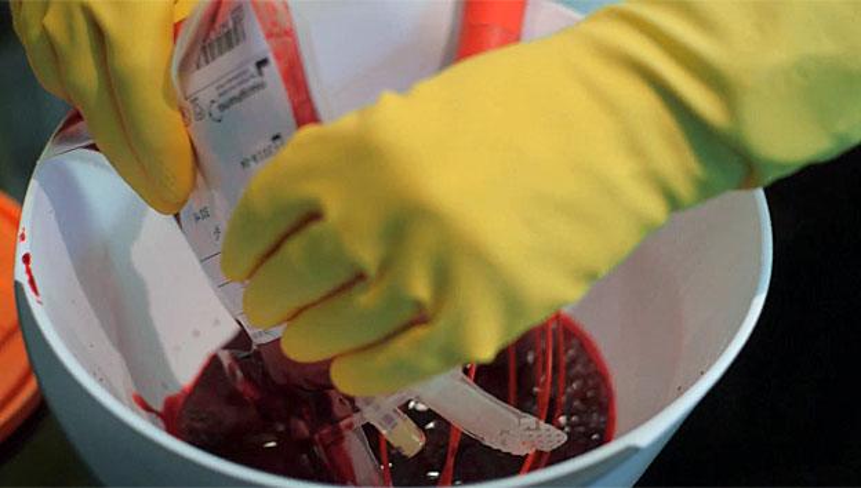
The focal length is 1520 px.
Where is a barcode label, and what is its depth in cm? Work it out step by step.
Position in the image: (222, 39)
Endpoints: (196, 68), (243, 13)
Size in pixels = √((243 − 196)² + (68 − 13)²) = 72 px
True size ≈ 4.0 cm
Distance from the camera = focal length × true size / size in pixels = 1520 × 4.0 / 72 = 84.4 cm
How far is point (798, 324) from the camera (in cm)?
113.7
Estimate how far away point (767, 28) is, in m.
0.818
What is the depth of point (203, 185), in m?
0.907
